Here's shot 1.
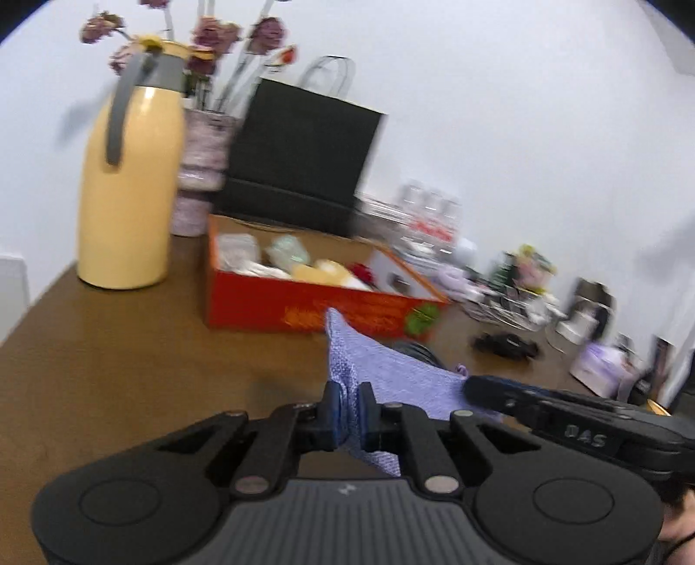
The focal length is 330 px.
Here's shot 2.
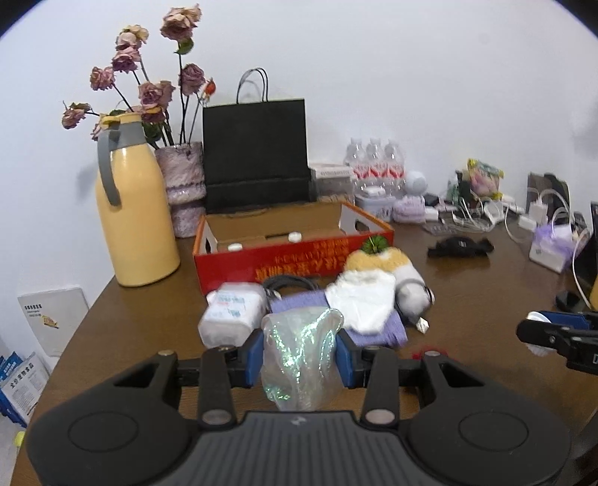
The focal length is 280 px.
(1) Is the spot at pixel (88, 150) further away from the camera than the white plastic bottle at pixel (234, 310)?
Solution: yes
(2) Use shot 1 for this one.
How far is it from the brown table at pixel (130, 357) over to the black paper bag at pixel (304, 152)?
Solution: About 45.5 cm, straight-line.
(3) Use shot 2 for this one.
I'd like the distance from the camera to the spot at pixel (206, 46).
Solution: The camera is 53.8 cm from the spot at pixel (206, 46).
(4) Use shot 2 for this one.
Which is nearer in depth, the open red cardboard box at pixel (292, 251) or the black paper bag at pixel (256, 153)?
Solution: The open red cardboard box is closer.
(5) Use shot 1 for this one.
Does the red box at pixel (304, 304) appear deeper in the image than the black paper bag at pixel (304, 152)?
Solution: no
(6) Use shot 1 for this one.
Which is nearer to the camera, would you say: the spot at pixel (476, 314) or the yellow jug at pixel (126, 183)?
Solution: The yellow jug at pixel (126, 183) is closer to the camera.
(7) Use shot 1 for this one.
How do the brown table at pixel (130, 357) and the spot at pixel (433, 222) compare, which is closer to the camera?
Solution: Pretty sure it's the brown table at pixel (130, 357).
